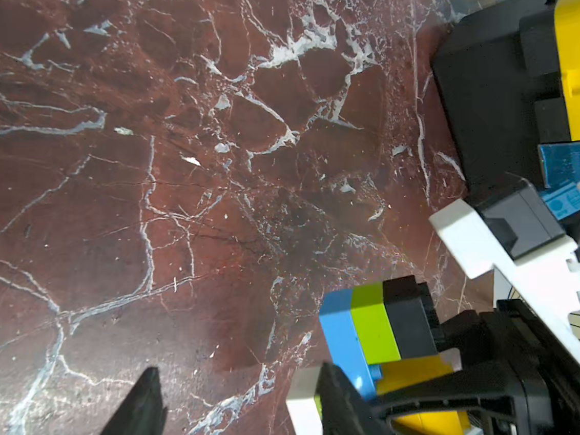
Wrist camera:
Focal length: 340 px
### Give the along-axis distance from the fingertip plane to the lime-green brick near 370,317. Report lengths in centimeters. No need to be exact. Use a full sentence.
The lime-green brick near 370,317 lies ahead of the gripper tips, along the gripper axis, by 8 cm.

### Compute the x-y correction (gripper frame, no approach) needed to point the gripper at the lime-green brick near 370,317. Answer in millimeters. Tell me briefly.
The gripper should go 74 mm right and 63 mm down.

